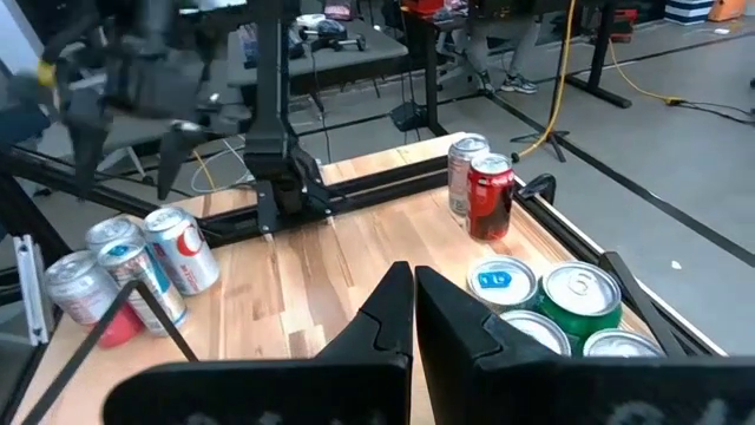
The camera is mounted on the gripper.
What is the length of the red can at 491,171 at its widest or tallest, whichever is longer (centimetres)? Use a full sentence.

End to end, the red can at 491,171 spans about 13.0 centimetres.

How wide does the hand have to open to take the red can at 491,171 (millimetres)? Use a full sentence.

The span of the red can at 491,171 from edge to edge is 62 millimetres.

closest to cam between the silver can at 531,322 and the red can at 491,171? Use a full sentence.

Of the silver can at 531,322 and the red can at 491,171, nearest the camera position is the silver can.

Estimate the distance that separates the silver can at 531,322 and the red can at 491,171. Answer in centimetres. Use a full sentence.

From the silver can at 531,322 to the red can at 491,171 it is 30.0 centimetres.

